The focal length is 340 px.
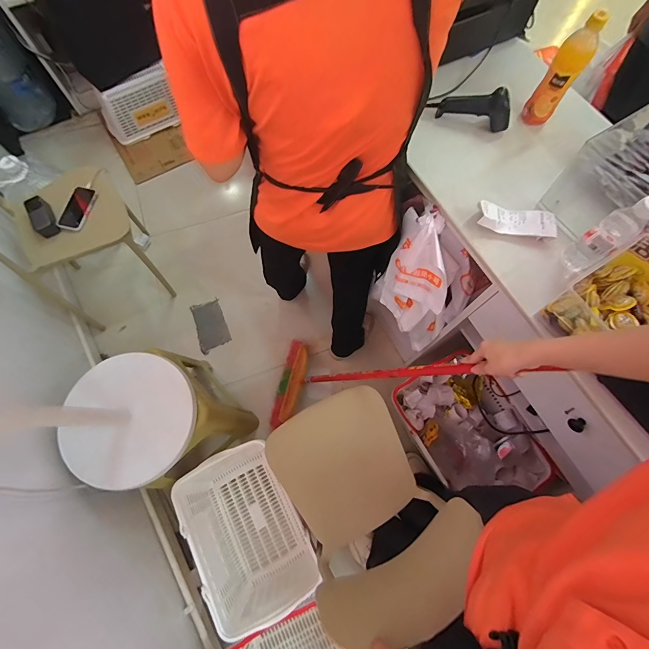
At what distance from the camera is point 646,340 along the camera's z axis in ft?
1.272

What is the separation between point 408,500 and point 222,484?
0.627 metres

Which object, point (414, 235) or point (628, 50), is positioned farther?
point (628, 50)

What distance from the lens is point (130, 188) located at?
1554 millimetres

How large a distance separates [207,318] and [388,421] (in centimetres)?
83.3

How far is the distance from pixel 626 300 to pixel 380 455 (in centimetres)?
61.1

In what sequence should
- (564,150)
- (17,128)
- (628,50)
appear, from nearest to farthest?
(564,150), (628,50), (17,128)

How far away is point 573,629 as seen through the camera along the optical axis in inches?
9.11

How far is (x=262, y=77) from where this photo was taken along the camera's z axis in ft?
1.345

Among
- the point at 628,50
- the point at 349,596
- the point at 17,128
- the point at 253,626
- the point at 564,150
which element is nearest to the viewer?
the point at 349,596

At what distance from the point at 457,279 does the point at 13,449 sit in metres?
1.015

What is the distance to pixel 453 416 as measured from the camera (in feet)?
3.460

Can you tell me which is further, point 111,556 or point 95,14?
point 95,14

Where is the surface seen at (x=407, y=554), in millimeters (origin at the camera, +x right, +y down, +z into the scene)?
(167, 463, 680)

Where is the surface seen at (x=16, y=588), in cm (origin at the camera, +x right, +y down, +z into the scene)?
(-49.9, 42.8, 53.8)

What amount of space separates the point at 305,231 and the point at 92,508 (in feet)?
2.773

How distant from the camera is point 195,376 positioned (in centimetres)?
127.6

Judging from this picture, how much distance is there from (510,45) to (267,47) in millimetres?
809

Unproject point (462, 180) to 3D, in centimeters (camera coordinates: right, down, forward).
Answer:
(29.0, -30.3, 71.5)

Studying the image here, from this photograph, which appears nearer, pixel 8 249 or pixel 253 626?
pixel 253 626

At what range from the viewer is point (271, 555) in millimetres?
1060

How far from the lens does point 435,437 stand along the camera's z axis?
1049 millimetres

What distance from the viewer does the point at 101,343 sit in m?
1.291
